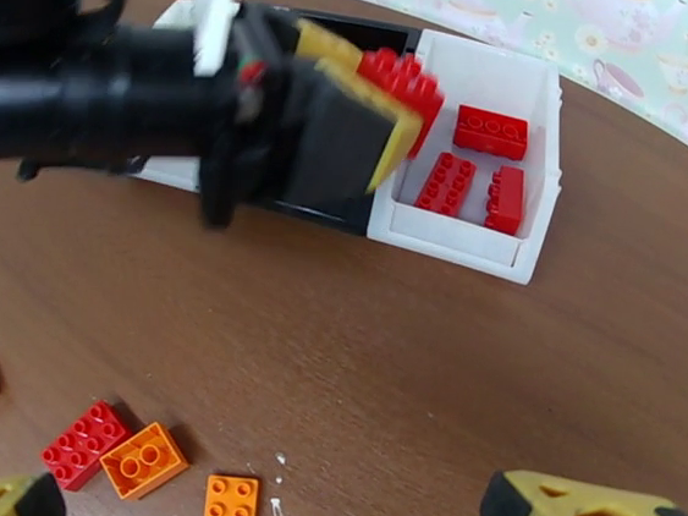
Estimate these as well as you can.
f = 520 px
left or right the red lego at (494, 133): right
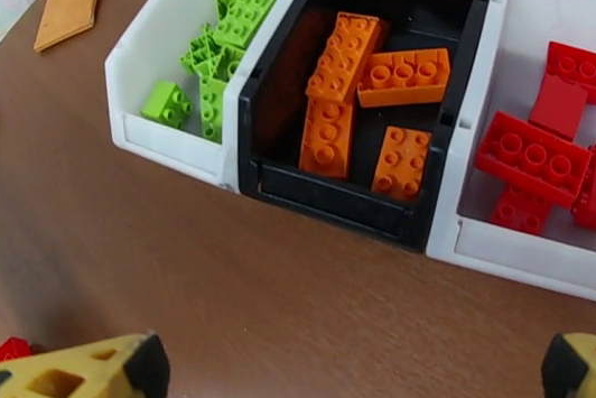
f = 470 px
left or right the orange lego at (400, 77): right
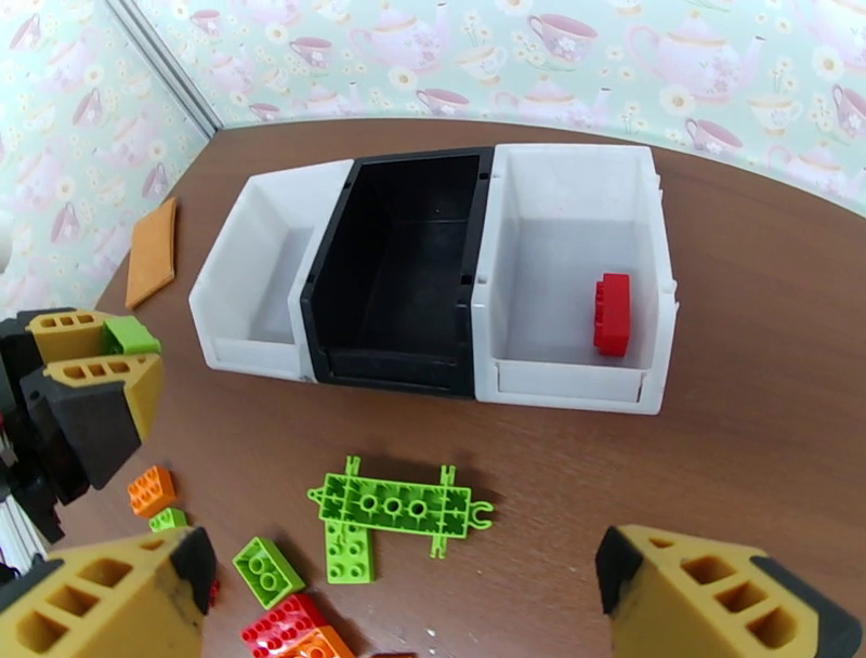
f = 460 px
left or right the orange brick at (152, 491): left
